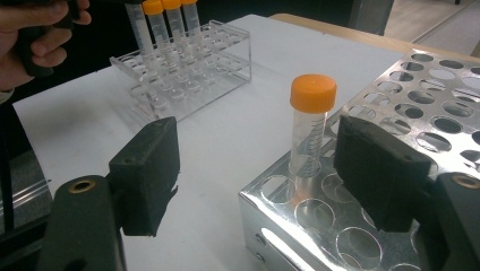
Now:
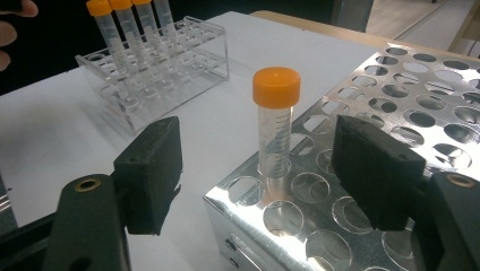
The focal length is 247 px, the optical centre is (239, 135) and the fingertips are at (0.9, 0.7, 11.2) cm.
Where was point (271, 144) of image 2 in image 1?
[303, 146]
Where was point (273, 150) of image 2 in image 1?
[304, 152]
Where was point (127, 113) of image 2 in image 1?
[156, 112]
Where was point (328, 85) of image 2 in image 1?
[353, 90]
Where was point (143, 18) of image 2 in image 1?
[172, 22]
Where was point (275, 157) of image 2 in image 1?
[306, 158]
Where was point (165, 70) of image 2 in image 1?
[190, 72]
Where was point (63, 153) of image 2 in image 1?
[96, 148]
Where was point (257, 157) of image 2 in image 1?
[288, 158]
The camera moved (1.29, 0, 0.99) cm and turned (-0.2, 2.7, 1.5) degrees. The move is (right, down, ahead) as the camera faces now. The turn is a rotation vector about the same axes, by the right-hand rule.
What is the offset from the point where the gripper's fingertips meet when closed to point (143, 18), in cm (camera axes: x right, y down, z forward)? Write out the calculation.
Match in image 1: (172, 22)
Lens distortion: small, but the parallax is too slight for a reliable depth
Depth ≈ 28.4 cm
Right of the camera ≈ -11.2 cm
Down from the camera ≈ -13.6 cm
From the fingertips = (right, down, depth) − fingertips = (-11.2, -13.6, 28.4) − (0.9, 0.7, 11.2) = (-12.1, -14.3, 17.2) cm
Is that point where the fingertips would close? no
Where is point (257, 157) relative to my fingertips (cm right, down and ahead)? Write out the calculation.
Match in image 1: (288, 158)
Lens distortion: small
Without the rotation = (288, 158) rotated by (0.2, -2.7, -1.5) degrees = (277, 156)
Disparity in x = 277 − 257 = 20 px
Pixels from centre = 277 − 239 = 38 px
Depth = (focal length × move right − pixels from centre × move ahead) / disparity = (247 × 1.29 − 38 × 0.99) / 20 = (318.63 − 37.62) / 20 = 281.01 / 20 = 14.1 cm
Right of the camera = (x − centre x) × depth / focal length = (257 − 239) × 14.1 / 247 = 1.0 cm
Down from the camera = (y − centre y) × depth / focal length = (157 − 135) × 14.1 / 247 = 1.3 cm
From the fingertips = (right, down, depth) − fingertips = (1.0, 1.3, 14.1) − (0.9, 0.7, 11.2) = (0.1, 0.6, 2.9) cm
Is that point where the fingertips would close? no
